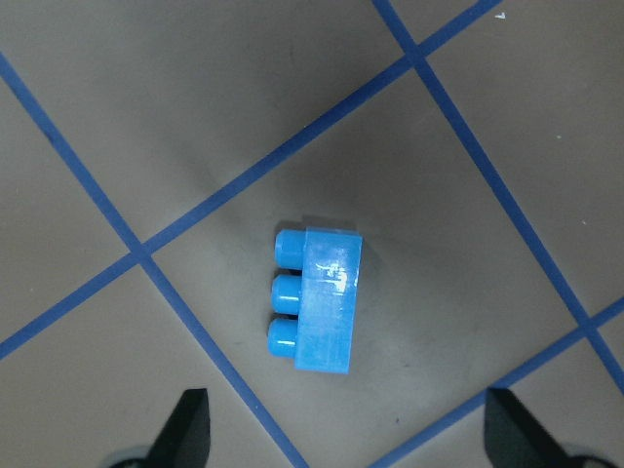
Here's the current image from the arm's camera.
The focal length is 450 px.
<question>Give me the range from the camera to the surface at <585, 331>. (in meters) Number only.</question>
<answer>0.340</answer>
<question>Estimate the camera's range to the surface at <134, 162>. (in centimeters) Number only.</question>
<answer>31.8</answer>
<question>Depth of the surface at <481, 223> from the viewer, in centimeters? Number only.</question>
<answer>32.8</answer>
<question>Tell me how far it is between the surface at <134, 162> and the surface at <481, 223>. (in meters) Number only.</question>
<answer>0.252</answer>
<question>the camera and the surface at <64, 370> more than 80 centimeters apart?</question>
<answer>nope</answer>
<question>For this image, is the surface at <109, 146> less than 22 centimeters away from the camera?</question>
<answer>nope</answer>
